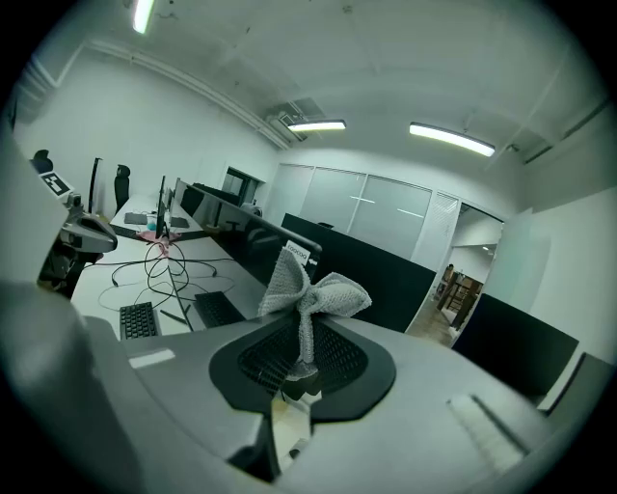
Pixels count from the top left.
please estimate depth for the point at column 393, row 145
=> 219 cm.
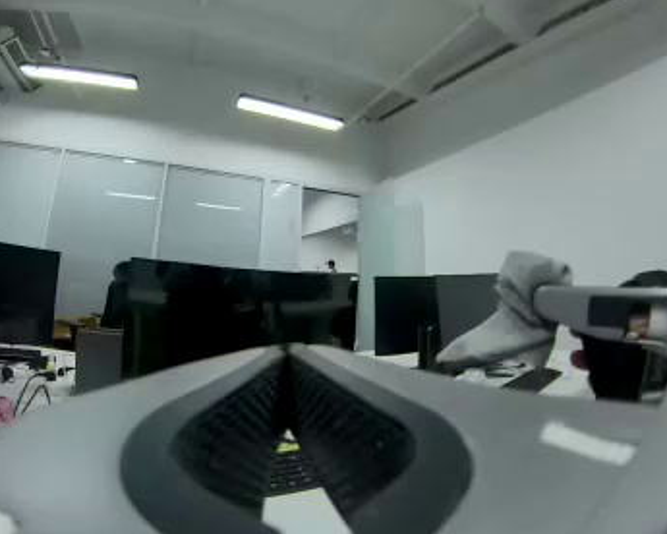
please estimate depth for the cloth at column 515, row 308
=> 23 cm.
